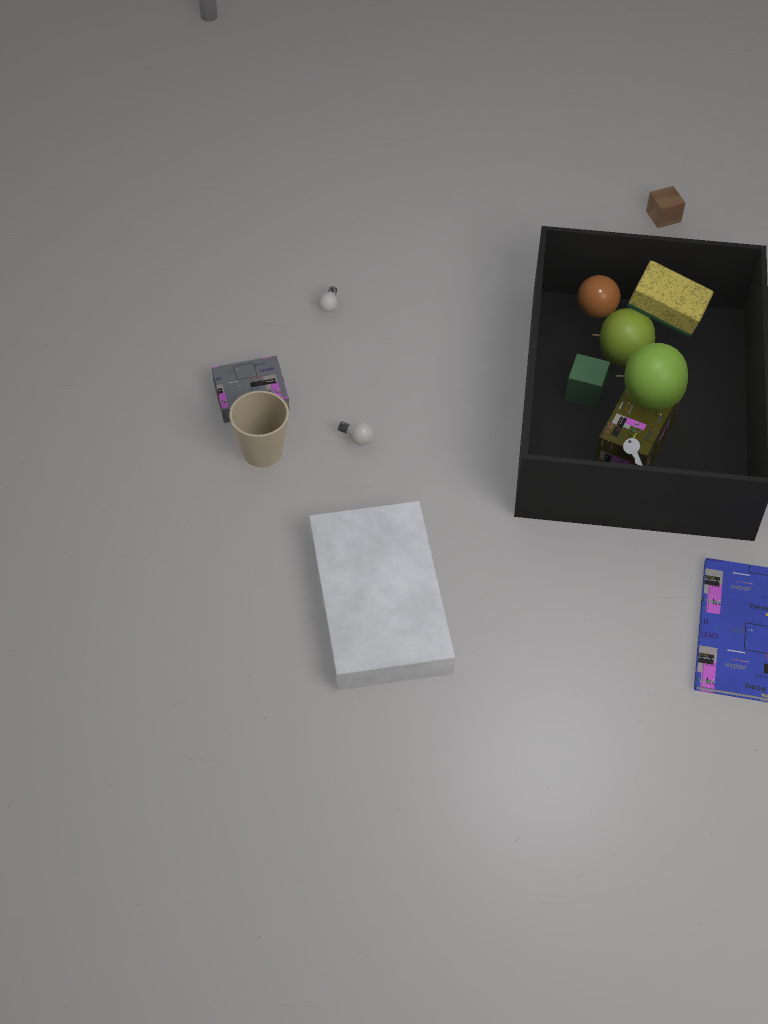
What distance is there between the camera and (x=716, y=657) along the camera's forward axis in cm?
180.7

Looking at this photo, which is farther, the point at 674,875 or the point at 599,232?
the point at 599,232

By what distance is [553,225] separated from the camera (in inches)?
88.39

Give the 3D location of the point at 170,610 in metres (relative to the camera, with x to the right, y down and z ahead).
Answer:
(-0.257, 0.119, 1.852)

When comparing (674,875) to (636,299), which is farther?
(636,299)

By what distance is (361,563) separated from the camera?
1.85m

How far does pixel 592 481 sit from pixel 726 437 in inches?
10.01

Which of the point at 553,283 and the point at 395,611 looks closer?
the point at 395,611

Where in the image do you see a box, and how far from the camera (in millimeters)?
(247,381), 2028 millimeters

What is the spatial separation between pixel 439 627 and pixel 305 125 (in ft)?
3.11

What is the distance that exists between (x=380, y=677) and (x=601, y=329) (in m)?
0.59

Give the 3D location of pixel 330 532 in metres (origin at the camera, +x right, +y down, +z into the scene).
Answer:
(-0.065, 0.025, 1.874)

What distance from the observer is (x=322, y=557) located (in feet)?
6.08

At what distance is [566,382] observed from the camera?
2.06 meters

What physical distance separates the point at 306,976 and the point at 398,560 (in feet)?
1.66

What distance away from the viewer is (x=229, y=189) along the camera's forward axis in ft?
7.50

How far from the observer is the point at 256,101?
2403mm

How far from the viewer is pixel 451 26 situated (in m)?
2.52
